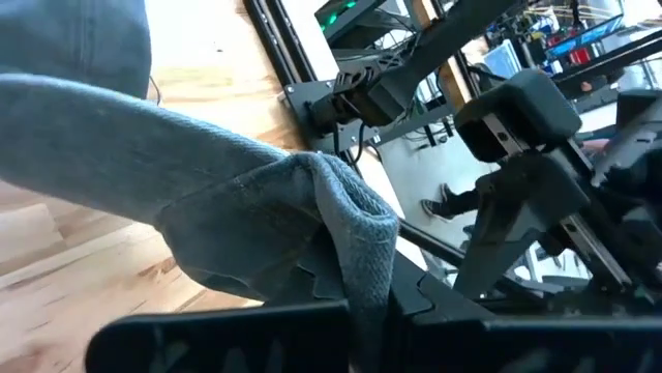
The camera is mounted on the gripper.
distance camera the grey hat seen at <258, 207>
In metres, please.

The range from the camera to the grey hat seen at <258, 207> is 0.122m.

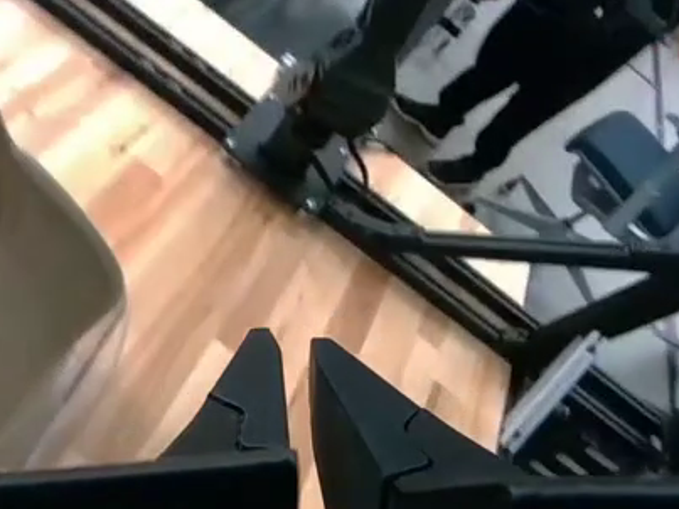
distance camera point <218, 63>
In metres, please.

The range from the camera to point <218, 63> is 0.642m.

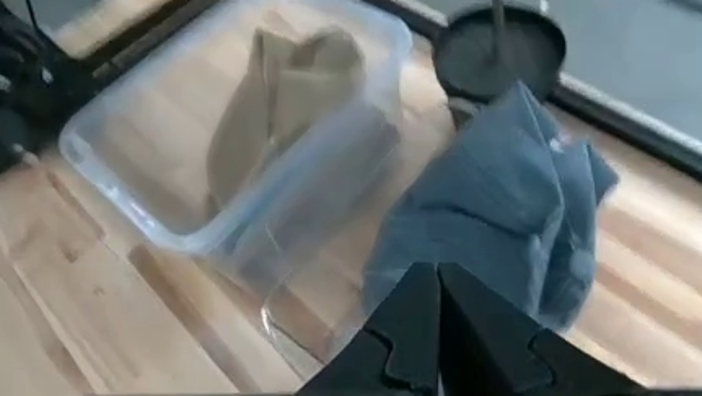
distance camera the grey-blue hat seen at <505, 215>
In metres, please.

The range from the camera to the grey-blue hat seen at <505, 215> is 0.307m.

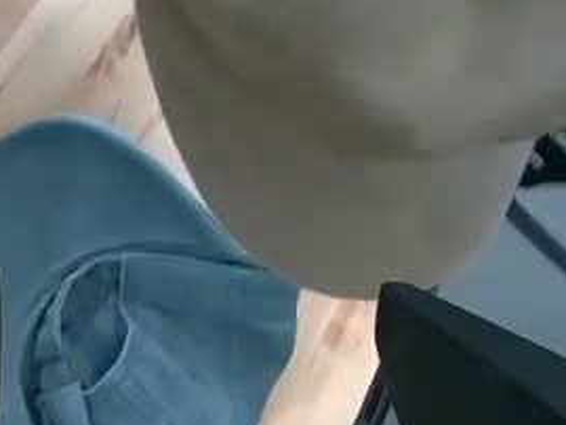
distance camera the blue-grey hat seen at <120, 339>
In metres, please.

The range from the camera to the blue-grey hat seen at <120, 339> is 0.350m.

